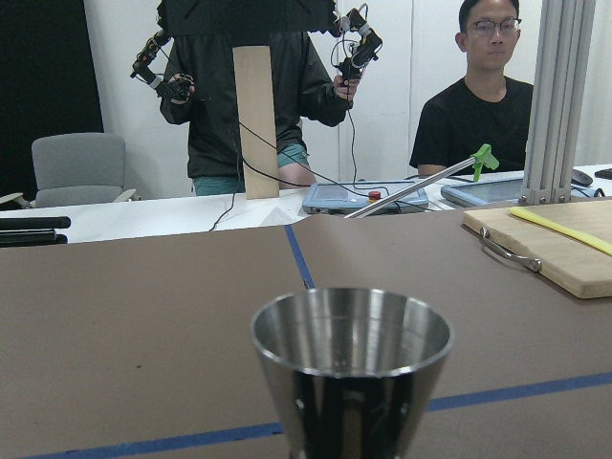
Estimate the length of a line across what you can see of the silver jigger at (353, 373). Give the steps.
Actual size ≈ 7.9 cm
Opposite edges: (264, 373), (438, 373)
Size in pixels = 438 − 264 = 174 px
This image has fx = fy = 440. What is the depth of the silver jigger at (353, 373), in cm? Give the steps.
Depth = focal length × actual size ÷ size in pixels = 440 × 7.9 ÷ 174 = 20.0 cm
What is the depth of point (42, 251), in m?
0.59
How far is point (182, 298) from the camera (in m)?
0.43
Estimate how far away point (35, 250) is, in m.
0.59
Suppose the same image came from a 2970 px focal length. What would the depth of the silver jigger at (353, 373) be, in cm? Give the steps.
Depth = focal length × actual size ÷ size in pixels = 2970 × 7.9 ÷ 174 = 134.8 cm
